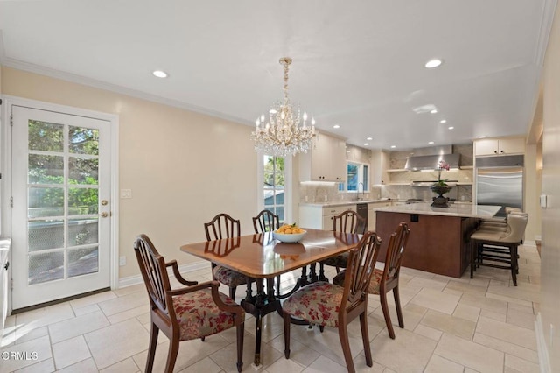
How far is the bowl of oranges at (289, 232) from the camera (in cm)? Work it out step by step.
Edge pixels: (272, 233), (306, 233)
Real size ≈ 31.1 cm
Apparent size = 306 − 272 = 34 px
Focal length ≈ 260 px
Depth = focal length × real size ÷ apparent size = 260 × 31.1 ÷ 34 = 237.8 cm
